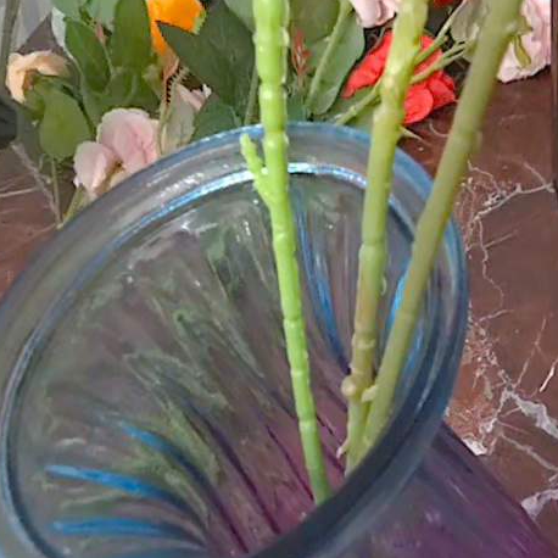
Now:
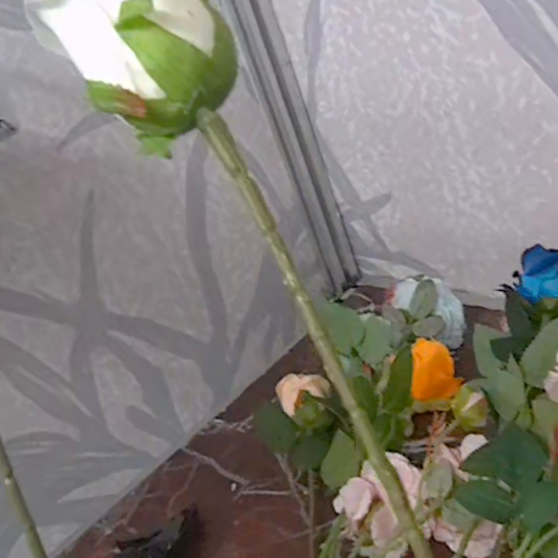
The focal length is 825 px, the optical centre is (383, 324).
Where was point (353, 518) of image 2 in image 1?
[91, 187]
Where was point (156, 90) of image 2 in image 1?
moved
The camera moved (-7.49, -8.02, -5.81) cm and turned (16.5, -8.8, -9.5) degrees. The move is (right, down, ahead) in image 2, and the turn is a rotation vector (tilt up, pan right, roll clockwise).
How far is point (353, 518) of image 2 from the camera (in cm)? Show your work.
In image 1: (91, 187)
Lens distortion: small, but non-square pixels can throw off triangulation
Estimated depth ≈ 59.0 cm
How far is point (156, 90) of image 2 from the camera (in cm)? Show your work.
In image 1: it moved, so can't triangulate
Estimated depth ≈ 22.3 cm
